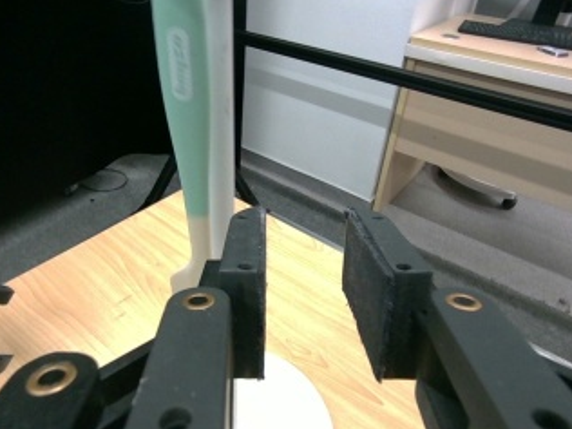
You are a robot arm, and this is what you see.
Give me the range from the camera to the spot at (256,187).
1.92 m
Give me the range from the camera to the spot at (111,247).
0.61 m
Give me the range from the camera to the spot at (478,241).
1.66 m
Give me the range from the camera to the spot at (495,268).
1.53 m
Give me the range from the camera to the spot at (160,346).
0.06 m
